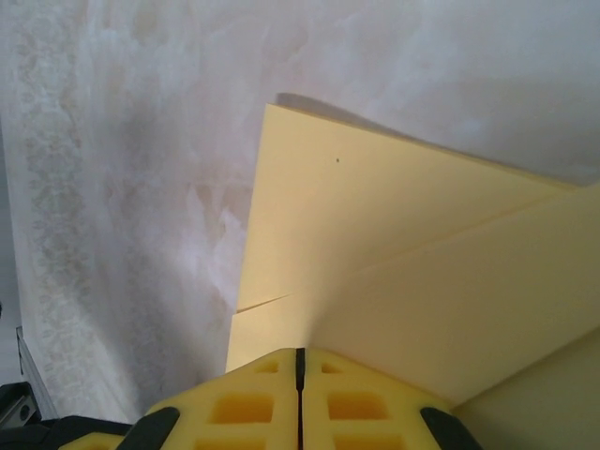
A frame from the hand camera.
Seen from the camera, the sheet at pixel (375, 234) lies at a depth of 0.076 m.
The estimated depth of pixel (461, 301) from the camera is 0.065 m.
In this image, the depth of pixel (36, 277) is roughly 0.380 m.
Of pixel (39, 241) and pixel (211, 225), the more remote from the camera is pixel (39, 241).
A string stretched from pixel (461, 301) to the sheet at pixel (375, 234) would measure 0.021 m.
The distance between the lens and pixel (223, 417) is 0.069 m.
